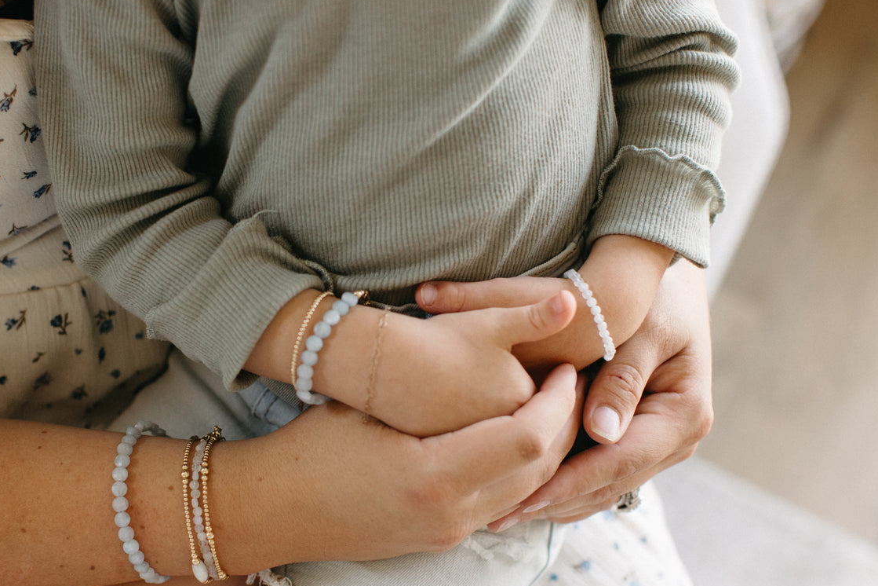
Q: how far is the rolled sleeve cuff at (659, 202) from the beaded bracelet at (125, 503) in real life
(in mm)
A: 251mm
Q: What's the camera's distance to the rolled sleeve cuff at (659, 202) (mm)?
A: 389mm
